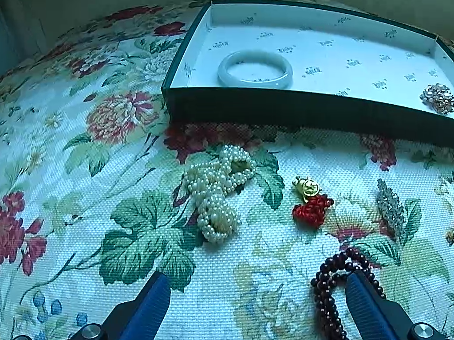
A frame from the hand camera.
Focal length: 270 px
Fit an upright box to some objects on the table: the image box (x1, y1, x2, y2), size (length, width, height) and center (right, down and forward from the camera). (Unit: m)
- white pearl necklace: [184, 145, 256, 243]; [0.058, 0.047, 0.016]; [0.000, 0.013, 0.167] m

